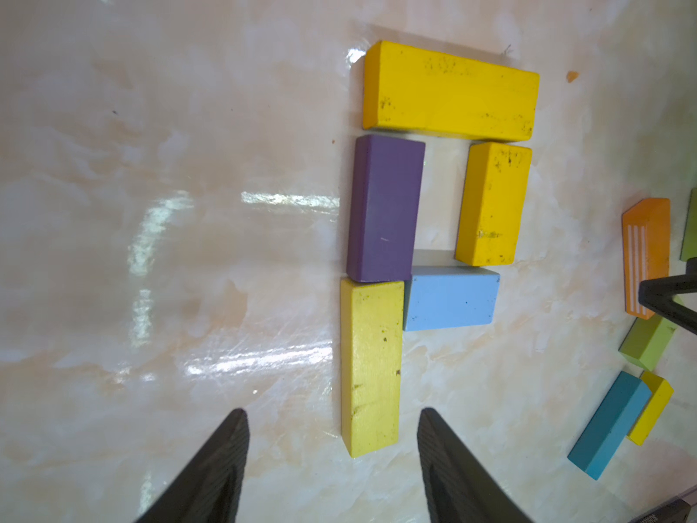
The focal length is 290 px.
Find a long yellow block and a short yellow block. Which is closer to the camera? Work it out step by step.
Long yellow block: at (451, 89), depth ≈ 12.9 cm
Short yellow block: at (493, 204), depth ≈ 15.2 cm
Depths: 12.9 < 15.2
Answer: long yellow block
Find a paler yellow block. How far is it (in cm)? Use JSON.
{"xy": [370, 367], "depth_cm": 14.6}
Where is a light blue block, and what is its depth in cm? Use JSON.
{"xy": [451, 303], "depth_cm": 15.5}
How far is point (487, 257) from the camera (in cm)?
15.8
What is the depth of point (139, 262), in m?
0.114
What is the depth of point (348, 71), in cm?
12.7
